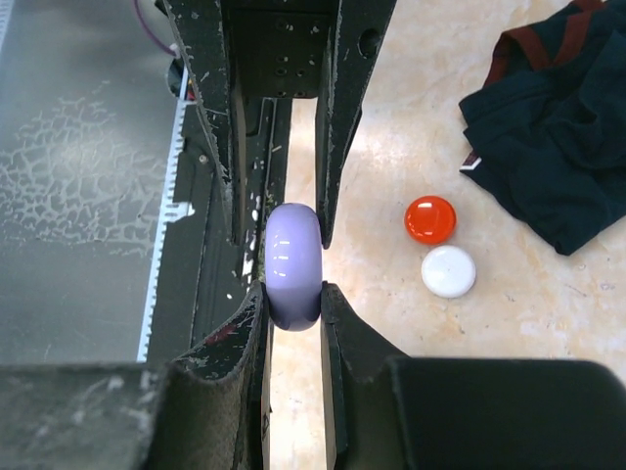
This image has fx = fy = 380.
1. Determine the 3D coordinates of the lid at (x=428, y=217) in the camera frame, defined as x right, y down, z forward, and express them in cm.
(11.2, -2.0, 37.1)
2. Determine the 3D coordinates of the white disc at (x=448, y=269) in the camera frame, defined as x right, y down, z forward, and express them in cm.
(12.6, 2.9, 35.5)
